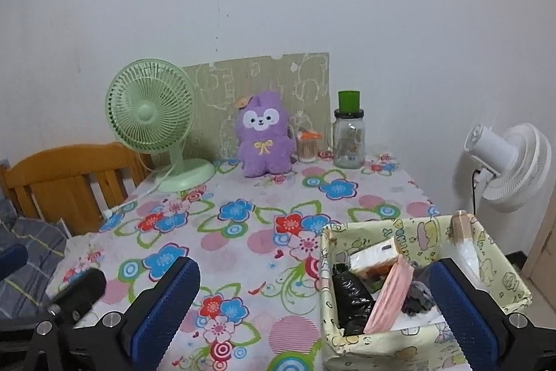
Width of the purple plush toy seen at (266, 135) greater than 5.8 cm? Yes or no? Yes.
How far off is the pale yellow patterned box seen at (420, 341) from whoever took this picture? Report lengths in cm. 17.6 cm.
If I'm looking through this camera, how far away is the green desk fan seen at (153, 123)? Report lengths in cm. 50.8 cm.
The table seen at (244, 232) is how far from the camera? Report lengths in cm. 47.0 cm.
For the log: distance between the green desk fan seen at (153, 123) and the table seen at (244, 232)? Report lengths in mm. 304 mm.
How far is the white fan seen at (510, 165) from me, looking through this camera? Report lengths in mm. 665 mm.
